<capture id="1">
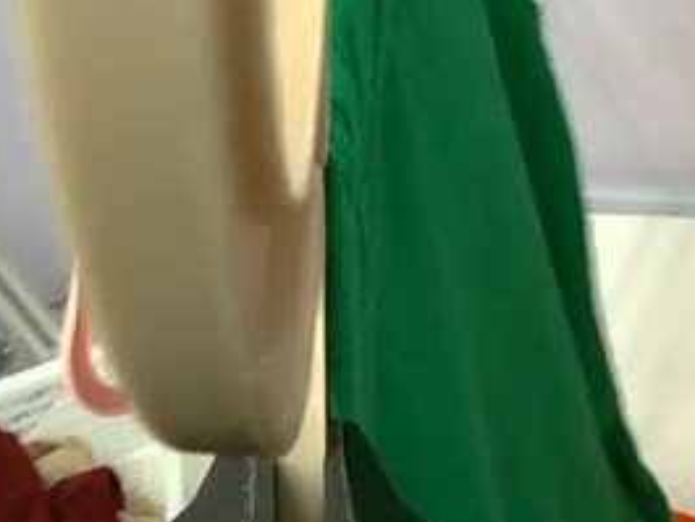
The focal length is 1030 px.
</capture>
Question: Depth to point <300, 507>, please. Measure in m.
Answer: 0.111 meters

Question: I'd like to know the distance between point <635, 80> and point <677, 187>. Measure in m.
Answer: 0.118 meters

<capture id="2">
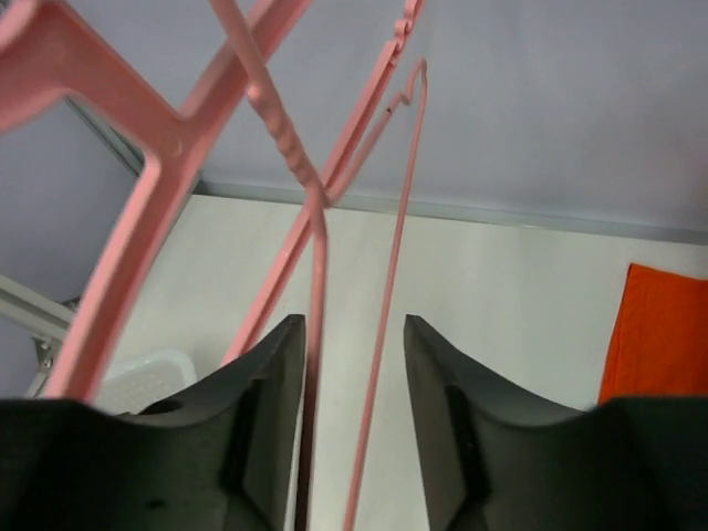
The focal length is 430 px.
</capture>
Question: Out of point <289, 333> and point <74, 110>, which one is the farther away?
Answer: point <74, 110>

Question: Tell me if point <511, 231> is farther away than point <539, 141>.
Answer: yes

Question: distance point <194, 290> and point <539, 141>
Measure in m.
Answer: 0.490 meters

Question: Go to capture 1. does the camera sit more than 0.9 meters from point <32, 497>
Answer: no

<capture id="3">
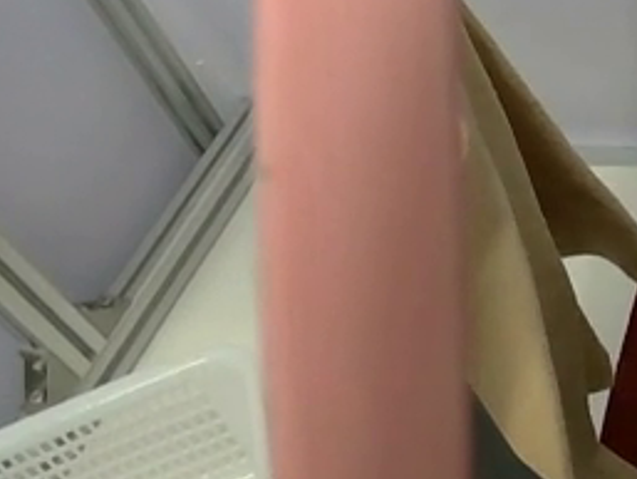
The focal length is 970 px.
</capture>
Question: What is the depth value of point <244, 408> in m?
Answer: 0.667 meters

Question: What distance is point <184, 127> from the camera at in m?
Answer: 0.999 meters

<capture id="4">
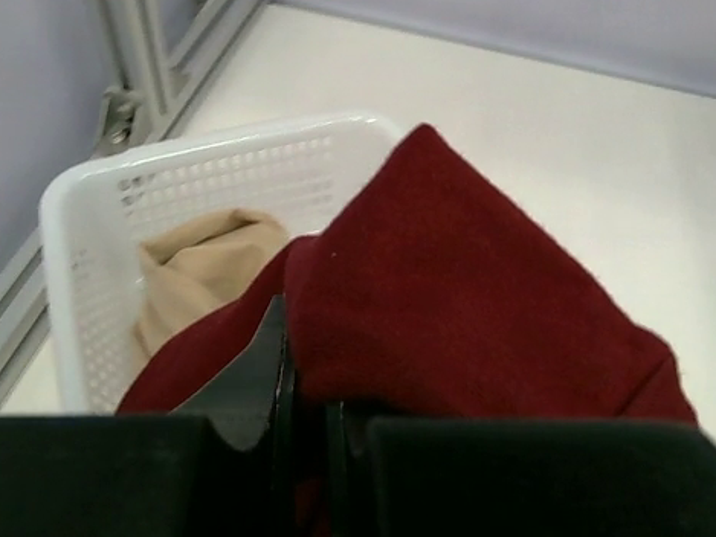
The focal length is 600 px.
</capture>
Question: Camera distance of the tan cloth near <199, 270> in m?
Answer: 0.370 meters

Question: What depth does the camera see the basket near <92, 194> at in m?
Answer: 0.400 meters

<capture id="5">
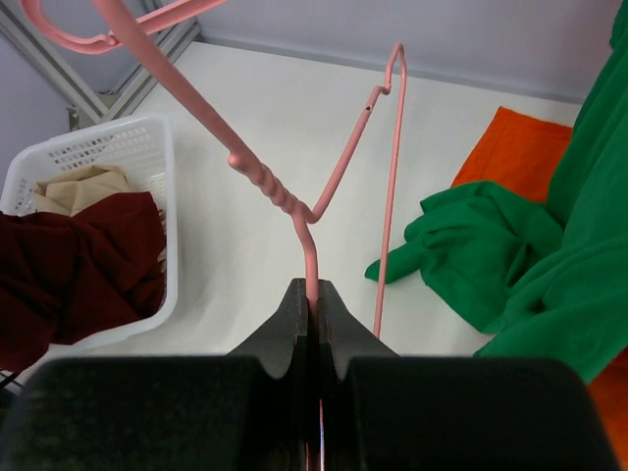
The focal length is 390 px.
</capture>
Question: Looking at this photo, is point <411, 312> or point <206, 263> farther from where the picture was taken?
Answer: point <206, 263>

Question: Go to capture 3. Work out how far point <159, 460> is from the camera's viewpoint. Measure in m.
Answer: 0.702 meters

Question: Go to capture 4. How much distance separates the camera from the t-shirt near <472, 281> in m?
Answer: 0.106 meters

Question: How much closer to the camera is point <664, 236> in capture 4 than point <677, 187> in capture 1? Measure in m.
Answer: 0.343 meters

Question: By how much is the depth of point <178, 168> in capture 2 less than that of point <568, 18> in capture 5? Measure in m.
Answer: 0.404 meters

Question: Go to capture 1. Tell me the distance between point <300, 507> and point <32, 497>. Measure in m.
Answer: 0.616 meters

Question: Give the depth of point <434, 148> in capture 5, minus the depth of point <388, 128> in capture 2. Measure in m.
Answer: 0.086 meters

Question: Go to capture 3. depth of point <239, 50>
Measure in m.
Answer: 0.919 meters

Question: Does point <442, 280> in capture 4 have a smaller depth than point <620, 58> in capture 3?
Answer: yes

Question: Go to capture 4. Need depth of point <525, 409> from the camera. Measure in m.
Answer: 0.097 meters

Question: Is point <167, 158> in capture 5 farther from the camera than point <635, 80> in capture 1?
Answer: no

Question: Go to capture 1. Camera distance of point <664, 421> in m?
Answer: 0.745 meters

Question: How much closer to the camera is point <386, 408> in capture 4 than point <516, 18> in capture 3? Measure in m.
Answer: 0.655 meters

